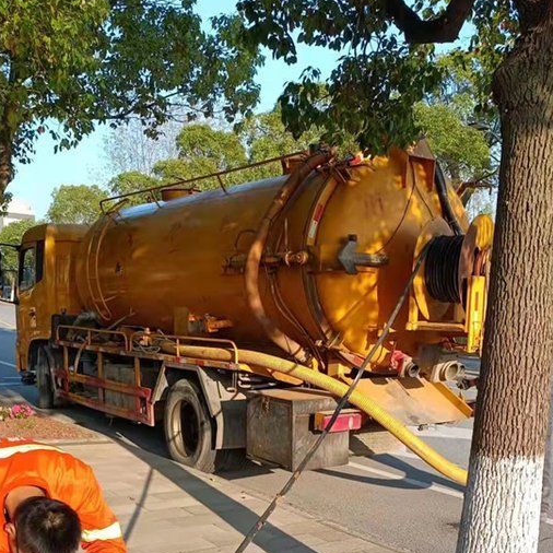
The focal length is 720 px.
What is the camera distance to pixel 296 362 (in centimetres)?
693

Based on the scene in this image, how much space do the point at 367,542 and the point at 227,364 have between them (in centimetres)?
238

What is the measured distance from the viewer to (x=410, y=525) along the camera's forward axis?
6142 millimetres

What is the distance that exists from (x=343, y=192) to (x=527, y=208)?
339 cm

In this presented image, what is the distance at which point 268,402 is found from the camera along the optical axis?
655 cm

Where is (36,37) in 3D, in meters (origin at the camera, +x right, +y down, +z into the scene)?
(-2.37, -2.35, 7.17)

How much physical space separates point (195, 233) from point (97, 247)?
280 cm

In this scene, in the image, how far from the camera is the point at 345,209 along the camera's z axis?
6487 mm

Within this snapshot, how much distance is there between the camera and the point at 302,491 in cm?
722

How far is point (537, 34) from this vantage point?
3.24 meters

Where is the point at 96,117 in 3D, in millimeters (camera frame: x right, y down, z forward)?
(-2524, -2229, 10171)

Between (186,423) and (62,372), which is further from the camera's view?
(62,372)

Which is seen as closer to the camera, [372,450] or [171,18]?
[372,450]

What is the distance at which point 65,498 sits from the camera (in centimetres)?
260

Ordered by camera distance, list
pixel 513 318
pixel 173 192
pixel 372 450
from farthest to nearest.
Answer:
pixel 173 192 > pixel 372 450 > pixel 513 318

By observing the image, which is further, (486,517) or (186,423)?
(186,423)

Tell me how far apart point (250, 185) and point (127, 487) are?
133 inches

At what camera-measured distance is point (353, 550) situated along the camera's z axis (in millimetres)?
5297

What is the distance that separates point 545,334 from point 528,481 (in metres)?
0.67

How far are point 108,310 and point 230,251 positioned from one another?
328 centimetres

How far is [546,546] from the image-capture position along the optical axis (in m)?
5.68

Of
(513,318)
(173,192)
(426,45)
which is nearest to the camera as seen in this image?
(513,318)

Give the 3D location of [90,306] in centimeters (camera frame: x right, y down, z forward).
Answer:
(-275, 45, 1060)
